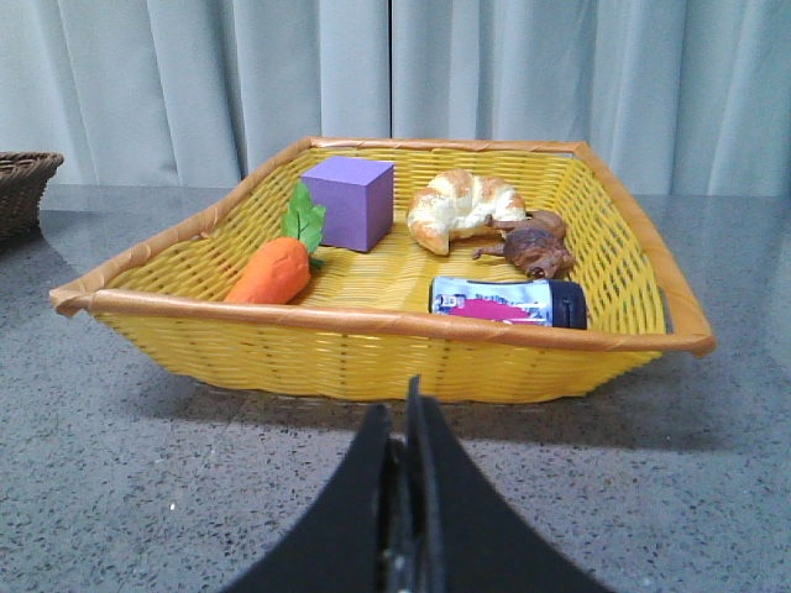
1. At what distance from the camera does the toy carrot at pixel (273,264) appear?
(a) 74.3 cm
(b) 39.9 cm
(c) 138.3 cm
(b) 39.9 cm
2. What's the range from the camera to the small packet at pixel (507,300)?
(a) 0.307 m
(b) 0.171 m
(a) 0.307 m
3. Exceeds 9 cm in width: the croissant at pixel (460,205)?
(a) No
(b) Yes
(a) No
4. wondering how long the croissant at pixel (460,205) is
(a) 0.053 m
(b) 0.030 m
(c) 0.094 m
(c) 0.094 m
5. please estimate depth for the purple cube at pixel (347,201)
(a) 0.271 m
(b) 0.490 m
(b) 0.490 m
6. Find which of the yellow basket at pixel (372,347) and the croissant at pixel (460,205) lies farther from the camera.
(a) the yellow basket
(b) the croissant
(b) the croissant
